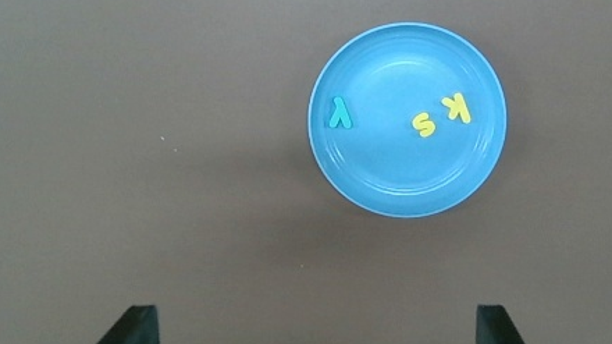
the blue plate at (406, 103) less than 24 centimetres from the end effector fingertips
=> no
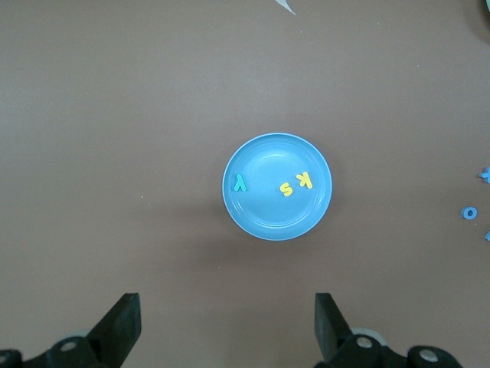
the yellow letter at (286, 189) less than 80 centimetres from the end effector fingertips
=> yes
